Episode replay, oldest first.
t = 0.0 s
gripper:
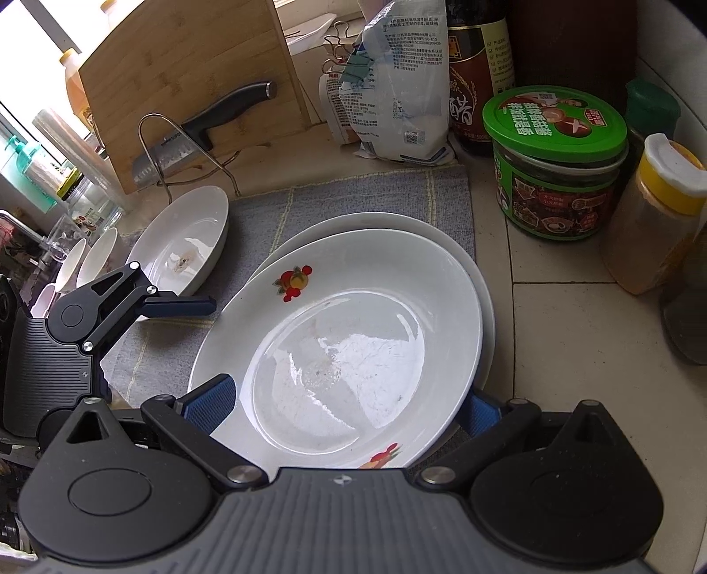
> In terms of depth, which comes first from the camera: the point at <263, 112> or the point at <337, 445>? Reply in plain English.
In this photo, of the point at <263, 112> and the point at <337, 445>, the one closer to the camera is the point at <337, 445>.
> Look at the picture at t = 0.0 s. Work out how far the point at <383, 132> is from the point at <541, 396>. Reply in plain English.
The distance of the point at <383, 132> from the point at <541, 396> is about 24.3 centimetres.
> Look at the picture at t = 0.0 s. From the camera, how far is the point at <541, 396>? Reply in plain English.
The depth at the point at <541, 396> is 16.0 centimetres.
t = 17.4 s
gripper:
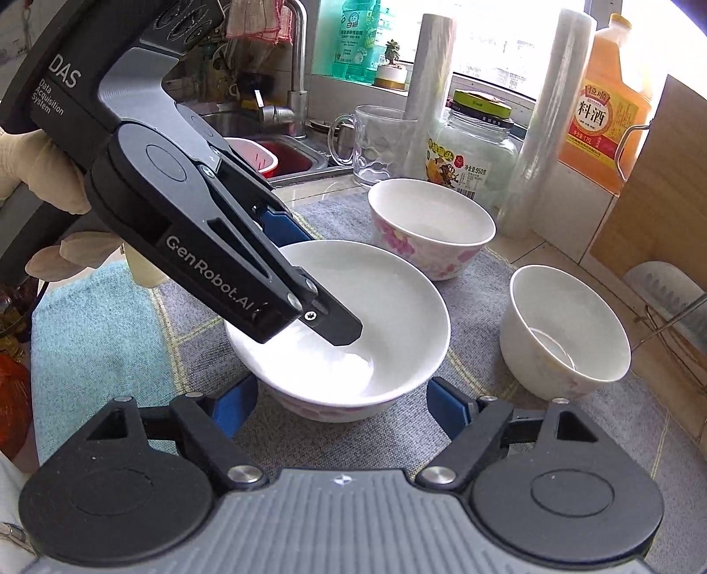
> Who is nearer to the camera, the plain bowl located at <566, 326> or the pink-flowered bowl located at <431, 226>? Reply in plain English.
Of the plain bowl located at <566, 326> and the pink-flowered bowl located at <431, 226>, the camera is closer to the plain bowl.
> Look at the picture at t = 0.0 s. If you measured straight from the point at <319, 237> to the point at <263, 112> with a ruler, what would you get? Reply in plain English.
The estimated distance from the point at <263, 112> to the point at <319, 237> is 16.5 centimetres.
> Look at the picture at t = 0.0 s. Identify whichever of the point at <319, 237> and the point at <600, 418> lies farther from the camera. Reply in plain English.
Of the two, the point at <319, 237> and the point at <600, 418>, the farther is the point at <319, 237>.
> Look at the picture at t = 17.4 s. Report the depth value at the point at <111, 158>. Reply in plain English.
The picture puts the point at <111, 158> at a depth of 6.7 centimetres.
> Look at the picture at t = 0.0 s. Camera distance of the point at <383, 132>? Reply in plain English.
The camera sees the point at <383, 132> at a depth of 26.3 centimetres.
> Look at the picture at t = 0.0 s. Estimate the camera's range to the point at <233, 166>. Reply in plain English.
Along the camera's viewing axis, the point at <233, 166> is 42.2 centimetres out.
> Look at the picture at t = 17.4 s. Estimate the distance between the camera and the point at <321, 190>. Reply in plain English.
The picture puts the point at <321, 190> at a depth of 38.1 centimetres.
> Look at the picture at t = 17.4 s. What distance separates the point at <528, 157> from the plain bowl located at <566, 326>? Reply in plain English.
The direct distance between the point at <528, 157> and the plain bowl located at <566, 326> works out to 20.5 centimetres.
